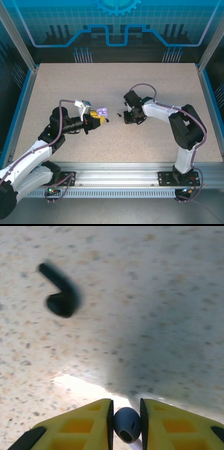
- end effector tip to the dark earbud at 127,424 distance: 1.0cm
